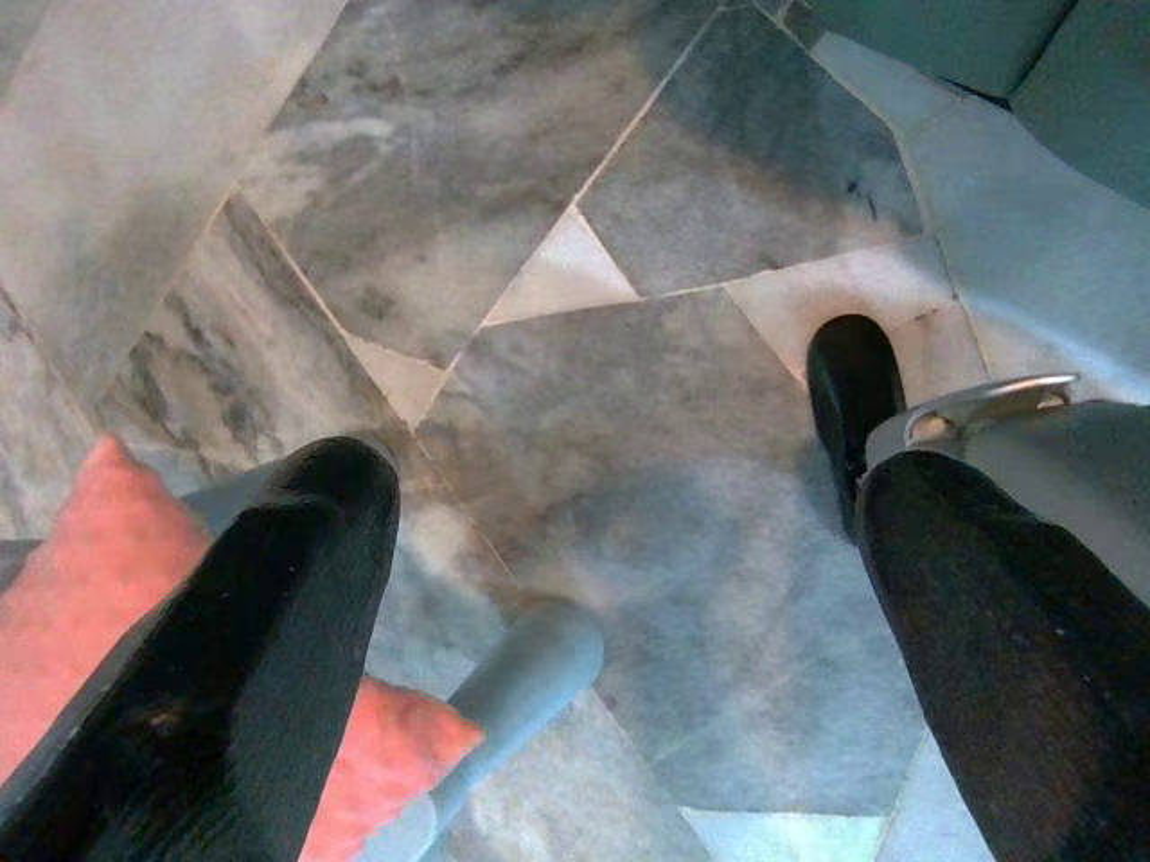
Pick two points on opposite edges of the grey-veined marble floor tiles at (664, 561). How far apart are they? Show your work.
True size ≈ 47.9 cm
Opposite edges: (575, 311), (752, 808)
Apparent size = √((752 − 575)² + (808 − 311)²) = 528 px
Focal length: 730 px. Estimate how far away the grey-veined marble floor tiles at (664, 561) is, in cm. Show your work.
Distance from the camera = focal length × true size / apparent size = 730 × 47.9 / 528 = 66.2 cm
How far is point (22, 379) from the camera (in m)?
0.861
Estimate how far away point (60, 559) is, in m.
0.374
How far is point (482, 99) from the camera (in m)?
0.676
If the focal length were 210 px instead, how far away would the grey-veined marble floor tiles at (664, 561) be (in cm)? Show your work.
Distance from the camera = focal length × true size / apparent size = 210 × 47.9 / 528 = 19.1 cm
